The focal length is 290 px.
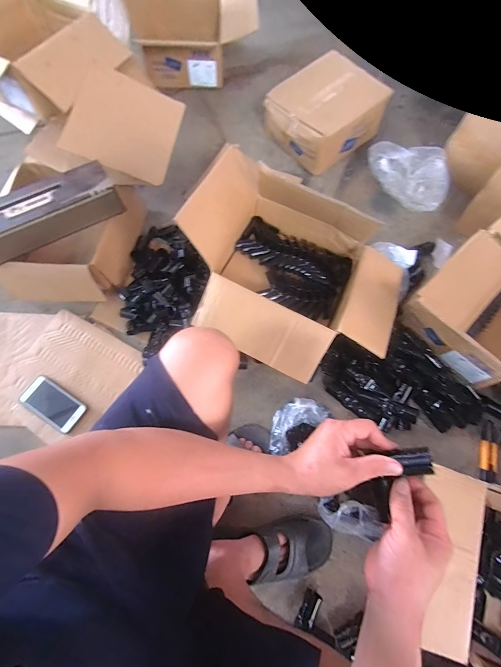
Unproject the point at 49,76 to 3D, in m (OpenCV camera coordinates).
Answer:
(-0.559, -0.716, 0.816)

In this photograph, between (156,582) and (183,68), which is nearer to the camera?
(156,582)

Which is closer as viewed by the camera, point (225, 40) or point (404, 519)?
point (404, 519)

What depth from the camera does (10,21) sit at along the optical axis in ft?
3.237

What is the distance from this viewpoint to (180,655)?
1.180 feet

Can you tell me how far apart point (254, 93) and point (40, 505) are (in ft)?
4.754

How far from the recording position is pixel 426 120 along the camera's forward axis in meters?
1.207

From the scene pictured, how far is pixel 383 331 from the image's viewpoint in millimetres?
676

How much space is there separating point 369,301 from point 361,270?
3.21 inches

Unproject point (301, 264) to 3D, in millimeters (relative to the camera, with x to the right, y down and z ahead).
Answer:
(135, -185, 784)

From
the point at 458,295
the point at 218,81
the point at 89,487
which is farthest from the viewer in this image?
the point at 218,81

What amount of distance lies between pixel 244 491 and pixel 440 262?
2.938ft

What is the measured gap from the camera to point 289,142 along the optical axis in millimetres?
1006

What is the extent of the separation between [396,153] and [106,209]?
0.916m

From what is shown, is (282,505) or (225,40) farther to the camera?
(225,40)

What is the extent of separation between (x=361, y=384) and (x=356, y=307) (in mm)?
214

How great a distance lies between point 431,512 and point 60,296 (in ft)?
3.156

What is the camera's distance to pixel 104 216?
75.7cm

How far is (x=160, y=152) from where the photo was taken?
87.7cm

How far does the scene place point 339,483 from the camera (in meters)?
0.348

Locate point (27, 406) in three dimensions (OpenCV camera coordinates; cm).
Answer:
(-57.3, 18.7, 75.2)

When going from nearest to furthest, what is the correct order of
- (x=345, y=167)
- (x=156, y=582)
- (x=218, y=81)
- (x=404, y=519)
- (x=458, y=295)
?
(x=404, y=519)
(x=156, y=582)
(x=458, y=295)
(x=345, y=167)
(x=218, y=81)

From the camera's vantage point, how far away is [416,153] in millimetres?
946
